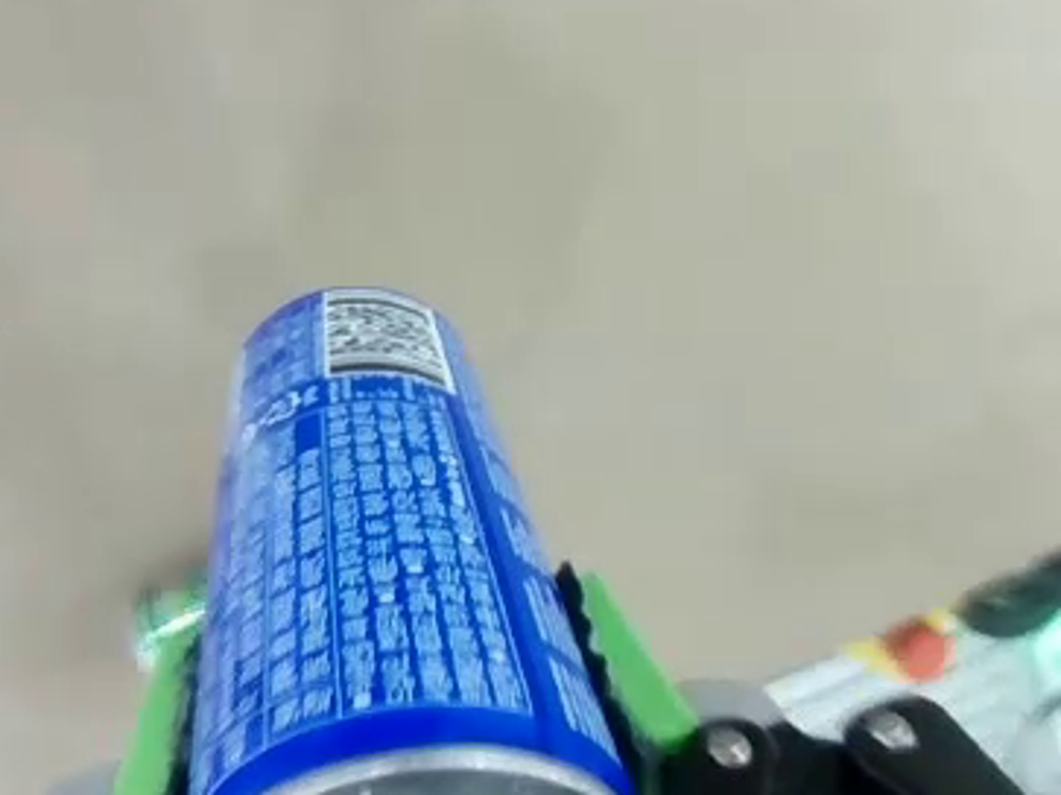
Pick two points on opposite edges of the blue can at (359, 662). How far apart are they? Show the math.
Real size: about 4.3 cm
Edges: (200, 662), (586, 662)
Size in pixels = 586 - 200 = 386 px
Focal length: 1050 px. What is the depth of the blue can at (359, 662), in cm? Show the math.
Depth = focal length * real size / size in pixels = 1050 * 4.3 / 386 = 11.7 cm
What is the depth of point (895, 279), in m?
0.49
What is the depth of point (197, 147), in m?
0.43
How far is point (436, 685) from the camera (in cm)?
9.8
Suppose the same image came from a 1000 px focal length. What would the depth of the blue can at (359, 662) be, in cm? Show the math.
Depth = focal length * real size / size in pixels = 1000 * 4.3 / 386 = 11.1 cm
